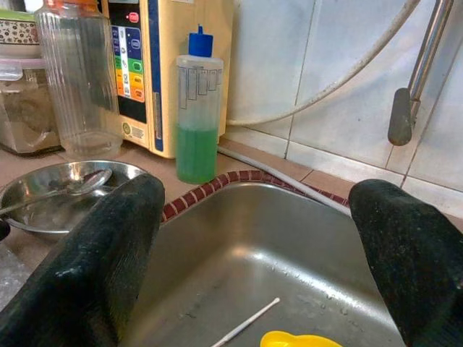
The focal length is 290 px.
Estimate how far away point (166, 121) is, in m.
0.414
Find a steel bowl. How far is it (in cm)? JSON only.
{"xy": [53, 216], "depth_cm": 33.1}
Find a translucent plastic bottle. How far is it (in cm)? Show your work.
Location: (74, 32)
Edge pixels: (48, 81), (113, 74)
Size in pixels = sqrt((113 - 48)^2 + (81 - 74)^2) = 65 px
True size ≈ 9.1 cm
Distance = focal length * true size / size in pixels = 290 * 9.1 / 65 = 40.6 cm
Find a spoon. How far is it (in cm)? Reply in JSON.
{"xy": [97, 178], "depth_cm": 38.2}
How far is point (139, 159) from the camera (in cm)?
47.5
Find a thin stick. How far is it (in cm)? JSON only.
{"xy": [249, 321], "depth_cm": 39.5}
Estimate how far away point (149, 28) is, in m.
0.373
